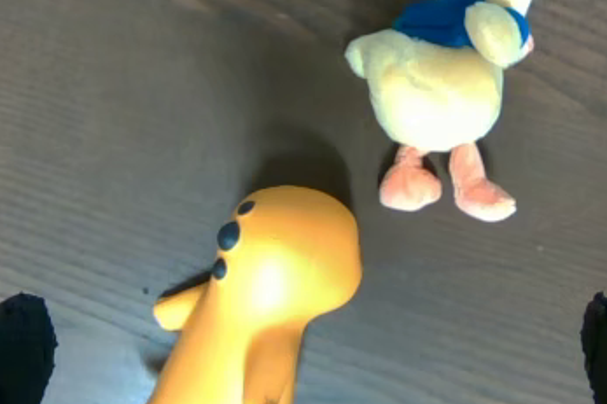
After turning the printed photo 180 degrees, which side of the fuzzy cloth duck is the orange toy on, left or right?
a) right
b) left
a)
After mirroring the image left-to-right, is the fuzzy cloth duck on the left or right side?
a) right
b) left
b)
